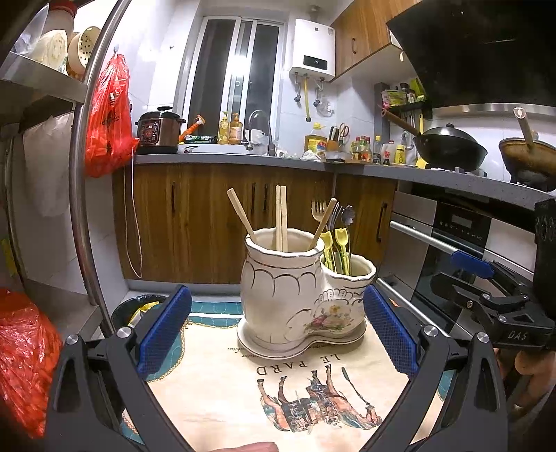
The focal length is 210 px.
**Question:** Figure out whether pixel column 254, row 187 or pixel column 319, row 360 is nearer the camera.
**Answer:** pixel column 319, row 360

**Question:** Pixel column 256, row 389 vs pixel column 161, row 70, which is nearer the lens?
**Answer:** pixel column 256, row 389

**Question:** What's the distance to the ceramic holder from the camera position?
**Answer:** 200 millimeters

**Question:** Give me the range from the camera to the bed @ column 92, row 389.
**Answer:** There isn't a bed in this view.

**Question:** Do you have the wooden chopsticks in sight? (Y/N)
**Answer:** Y

